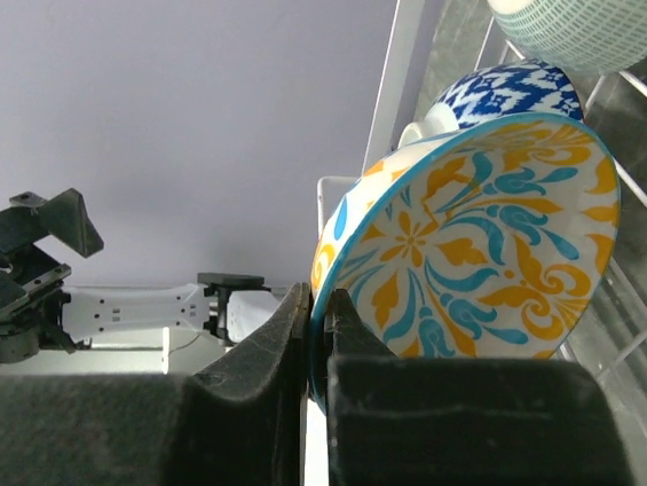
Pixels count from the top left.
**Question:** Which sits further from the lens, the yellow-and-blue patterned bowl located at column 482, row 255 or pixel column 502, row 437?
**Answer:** the yellow-and-blue patterned bowl located at column 482, row 255

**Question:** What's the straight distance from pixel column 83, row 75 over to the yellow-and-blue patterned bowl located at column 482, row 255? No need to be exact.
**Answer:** 52 cm

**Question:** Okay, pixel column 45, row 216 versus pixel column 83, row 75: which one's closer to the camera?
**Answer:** pixel column 45, row 216

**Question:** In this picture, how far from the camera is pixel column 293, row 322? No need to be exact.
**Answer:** 11 cm

